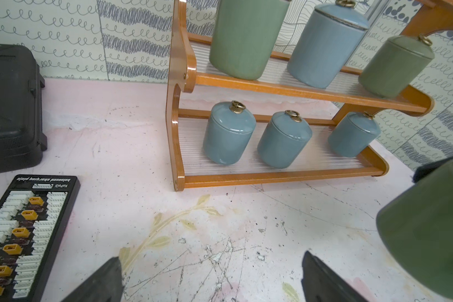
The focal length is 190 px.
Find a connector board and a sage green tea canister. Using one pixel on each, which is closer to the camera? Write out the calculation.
Connector board: pixel (1, 276), depth ≈ 17.2 cm
Sage green tea canister: pixel (404, 54), depth ≈ 30.4 cm
Compare the depths: 17.2 < 30.4
Answer: connector board
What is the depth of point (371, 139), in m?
0.408
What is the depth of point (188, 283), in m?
0.221
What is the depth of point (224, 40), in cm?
21.6
